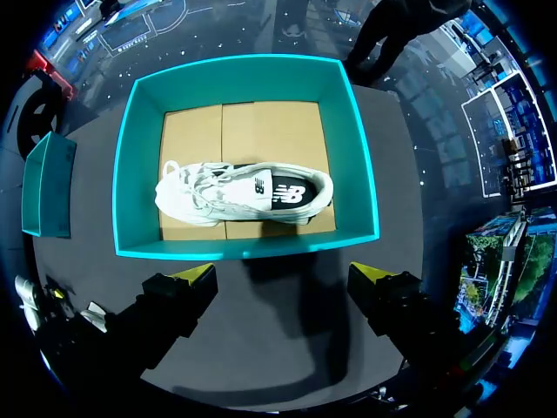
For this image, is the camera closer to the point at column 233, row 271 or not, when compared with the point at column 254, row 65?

no

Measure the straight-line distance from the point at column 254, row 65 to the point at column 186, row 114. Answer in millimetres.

191 millimetres

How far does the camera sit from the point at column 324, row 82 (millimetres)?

297 millimetres

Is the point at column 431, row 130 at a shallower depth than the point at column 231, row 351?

no

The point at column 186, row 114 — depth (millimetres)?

336 millimetres

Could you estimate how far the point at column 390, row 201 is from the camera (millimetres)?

383 millimetres

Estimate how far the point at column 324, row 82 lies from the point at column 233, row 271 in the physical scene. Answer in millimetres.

404 millimetres

